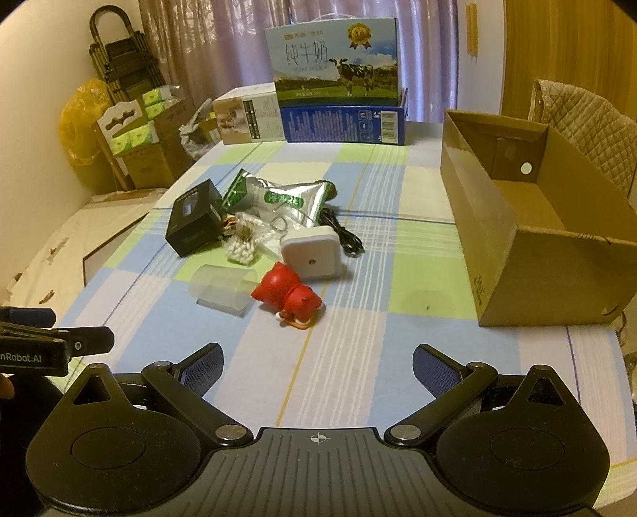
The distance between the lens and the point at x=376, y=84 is 51.1 cm.
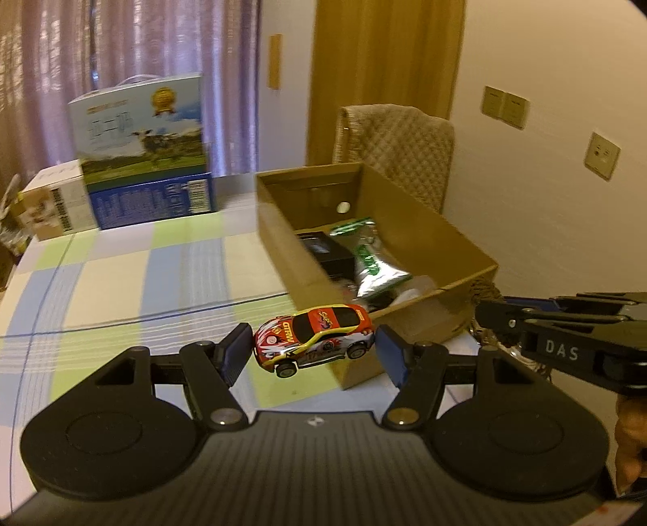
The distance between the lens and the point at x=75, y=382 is 28.0 cm.
